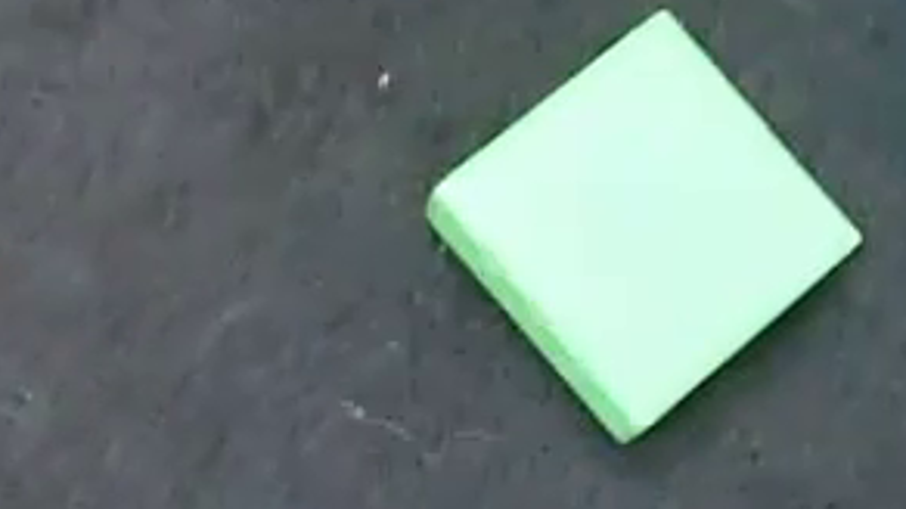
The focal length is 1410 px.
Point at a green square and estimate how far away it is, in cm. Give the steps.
Pixel: (643, 225)
Edges: (520, 327), (762, 118)
Span in pixels = √((762 - 520)² + (327 - 118)²) = 320 px
Actual span ≈ 3.7 cm
Depth = focal length × actual span / span in pixels = 1410 × 3.7 / 320 = 16.3 cm
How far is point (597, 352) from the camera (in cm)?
15.4
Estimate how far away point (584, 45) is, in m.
0.168
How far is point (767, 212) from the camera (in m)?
0.158
